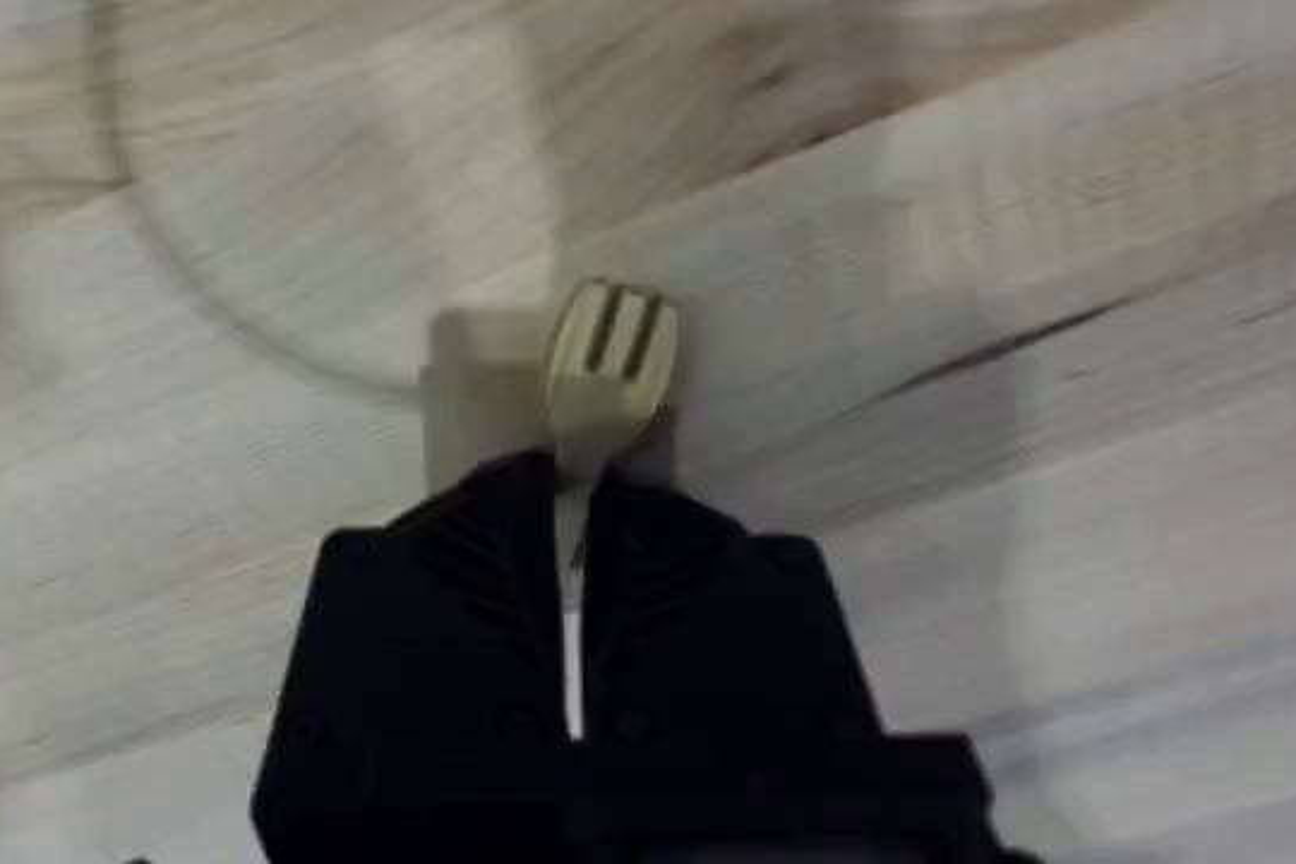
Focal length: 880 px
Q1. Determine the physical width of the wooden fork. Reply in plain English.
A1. Looks like 0.028m.

